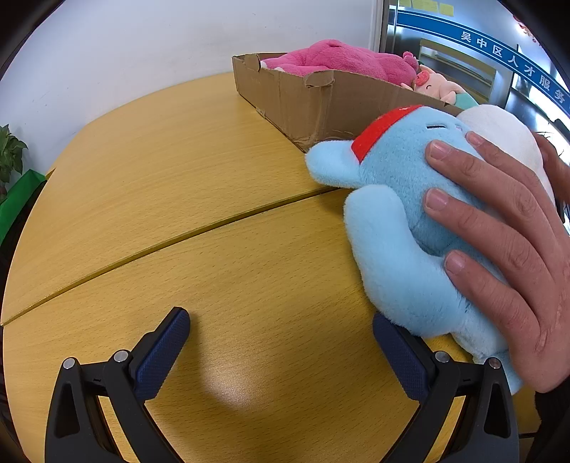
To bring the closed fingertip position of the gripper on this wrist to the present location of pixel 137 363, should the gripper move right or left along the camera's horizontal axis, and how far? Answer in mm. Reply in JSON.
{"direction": "left", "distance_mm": 54}

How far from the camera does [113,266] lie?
141 mm

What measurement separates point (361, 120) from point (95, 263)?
27.0 centimetres

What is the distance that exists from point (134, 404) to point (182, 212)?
0.520 feet

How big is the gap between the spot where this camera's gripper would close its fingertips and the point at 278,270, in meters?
0.023

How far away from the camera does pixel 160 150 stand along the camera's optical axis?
244 millimetres

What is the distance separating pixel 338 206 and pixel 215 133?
0.198 meters

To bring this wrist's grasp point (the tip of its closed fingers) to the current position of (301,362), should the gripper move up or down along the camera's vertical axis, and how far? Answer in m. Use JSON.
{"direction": "down", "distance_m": 0.029}

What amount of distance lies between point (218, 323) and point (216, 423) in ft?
0.198

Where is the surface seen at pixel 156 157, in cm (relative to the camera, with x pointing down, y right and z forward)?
(-11.3, -16.2, 23.3)

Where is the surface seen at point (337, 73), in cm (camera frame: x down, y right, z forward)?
(-12.7, 4.0, 12.1)

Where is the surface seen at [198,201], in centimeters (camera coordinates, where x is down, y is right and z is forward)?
(-3.9, -7.3, 18.1)

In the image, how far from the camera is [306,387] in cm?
9.8

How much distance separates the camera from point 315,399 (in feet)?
0.306

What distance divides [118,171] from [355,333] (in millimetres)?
325

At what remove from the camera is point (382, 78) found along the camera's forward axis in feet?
0.942

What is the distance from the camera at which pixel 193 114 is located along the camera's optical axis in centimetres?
32.0

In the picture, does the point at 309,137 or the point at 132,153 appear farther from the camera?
the point at 132,153

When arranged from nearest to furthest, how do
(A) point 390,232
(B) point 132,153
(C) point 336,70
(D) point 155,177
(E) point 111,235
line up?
(A) point 390,232, (C) point 336,70, (E) point 111,235, (D) point 155,177, (B) point 132,153

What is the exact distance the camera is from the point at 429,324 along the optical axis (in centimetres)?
7.6

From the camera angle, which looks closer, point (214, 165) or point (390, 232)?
point (390, 232)

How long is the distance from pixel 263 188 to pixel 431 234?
0.464ft

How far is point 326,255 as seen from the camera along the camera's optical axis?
15.0 cm

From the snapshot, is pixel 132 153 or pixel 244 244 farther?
pixel 132 153

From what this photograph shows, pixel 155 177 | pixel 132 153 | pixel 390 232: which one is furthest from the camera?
pixel 132 153

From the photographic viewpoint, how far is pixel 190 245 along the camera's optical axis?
0.506ft

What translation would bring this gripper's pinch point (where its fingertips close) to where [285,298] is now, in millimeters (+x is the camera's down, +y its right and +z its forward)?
(-2, 2, 1)
